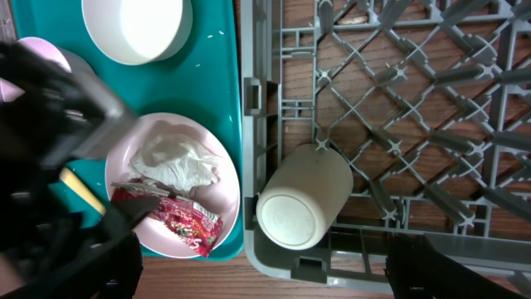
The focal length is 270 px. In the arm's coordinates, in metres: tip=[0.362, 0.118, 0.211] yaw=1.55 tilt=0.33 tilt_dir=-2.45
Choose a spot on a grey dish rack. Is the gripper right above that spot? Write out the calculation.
Grey dish rack: pixel (415, 83)
Where the gripper would land: (301, 157)
Offset right in the picture ~ 0.104 m
Offset up in the picture ~ 0.069 m
Picture right, in the arm's axes = (cos(yaw), sin(yaw)) = (cos(1.55), sin(1.55)) = (0.021, 1.000)
Picture up, in the arm's axes = (-sin(yaw), cos(yaw)) = (-1.000, 0.021)
Move = offset right * picture right + offset up * picture up = 0.104 * (0.021, 1.000) + 0.069 * (-1.000, 0.021) = (-0.067, 0.105) m
New position = tip + move = (0.362, 0.118) + (-0.067, 0.105) = (0.295, 0.223) m
Distance to move = sqrt((-0.067)**2 + 0.105**2) = 0.125 m
Lined up (within 0.02 m)? 0.125 >= 0.02, so no
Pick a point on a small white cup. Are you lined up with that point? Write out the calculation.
Small white cup: pixel (303, 196)
Where the gripper would land: (301, 157)
Offset right in the picture ~ 0.005 m
Offset up in the picture ~ -0.018 m
Picture right, in the arm's axes = (cos(yaw), sin(yaw)) = (cos(1.55), sin(1.55)) = (0.021, 1.000)
Picture up, in the arm's axes = (-sin(yaw), cos(yaw)) = (-1.000, 0.021)
Move = offset right * picture right + offset up * picture up = 0.005 * (0.021, 1.000) + (-0.018) * (-1.000, 0.021) = (0.018, 0.005) m
New position = tip + move = (0.362, 0.118) + (0.018, 0.005) = (0.380, 0.123) m
Distance to move = sqrt(0.018**2 + 0.005**2) = 0.019 m
Lined up (within 0.02 m)? 0.019 < 0.02, so yes
